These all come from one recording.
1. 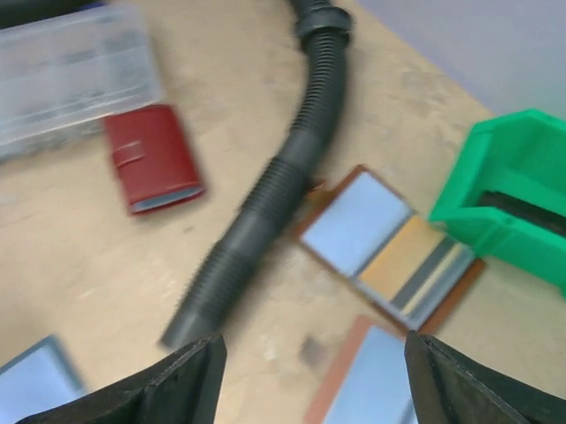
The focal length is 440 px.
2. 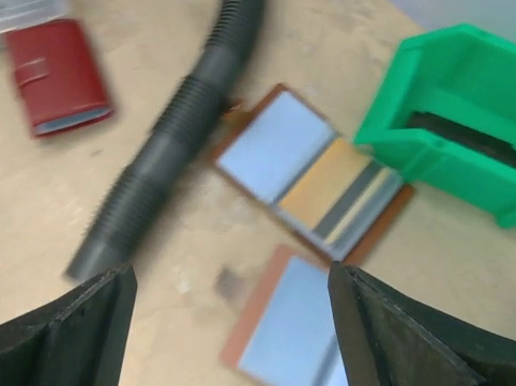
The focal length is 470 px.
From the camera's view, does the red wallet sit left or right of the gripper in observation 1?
left

